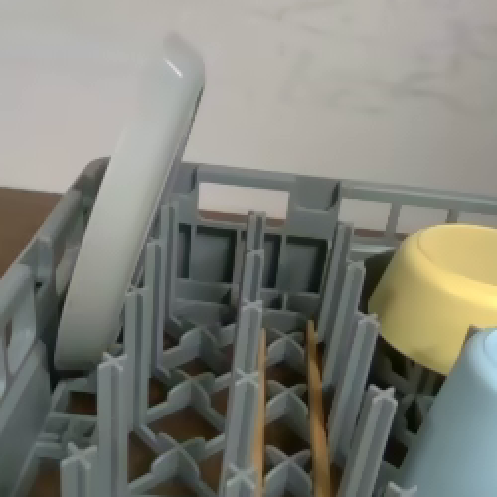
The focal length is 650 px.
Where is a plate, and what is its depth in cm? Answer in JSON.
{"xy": [132, 199], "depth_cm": 26.1}
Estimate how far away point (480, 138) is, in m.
0.577
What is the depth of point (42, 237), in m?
0.322
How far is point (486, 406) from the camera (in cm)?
23.7
